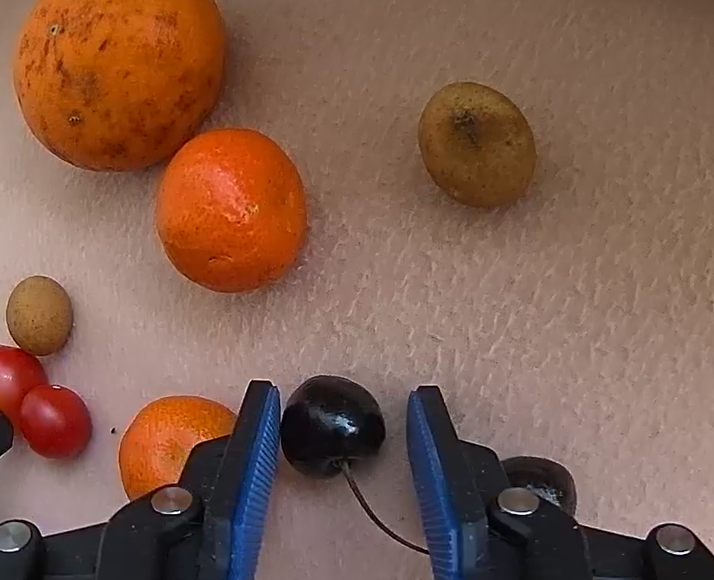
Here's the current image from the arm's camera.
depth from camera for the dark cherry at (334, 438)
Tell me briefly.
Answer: The range from the camera to the dark cherry at (334, 438) is 11.7cm.
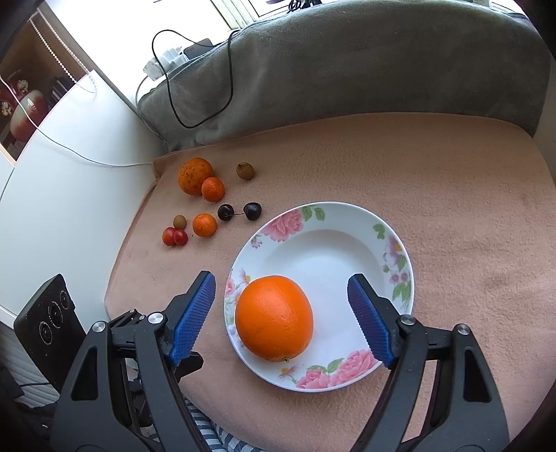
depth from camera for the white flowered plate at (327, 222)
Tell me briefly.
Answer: The range from the camera to the white flowered plate at (327, 222) is 21.5cm.
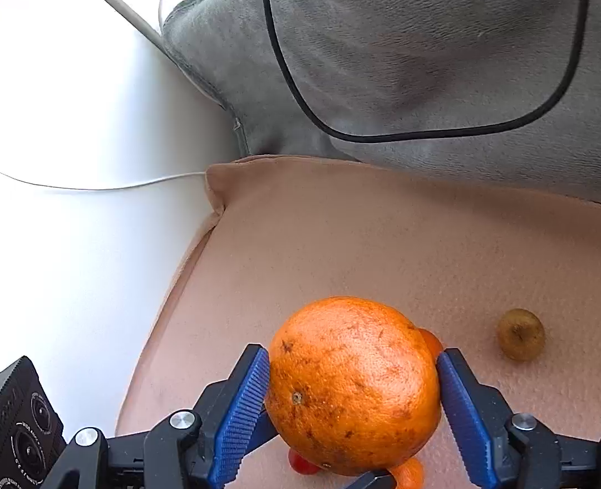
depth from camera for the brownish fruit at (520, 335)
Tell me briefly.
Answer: The range from the camera to the brownish fruit at (520, 335) is 14.2cm.
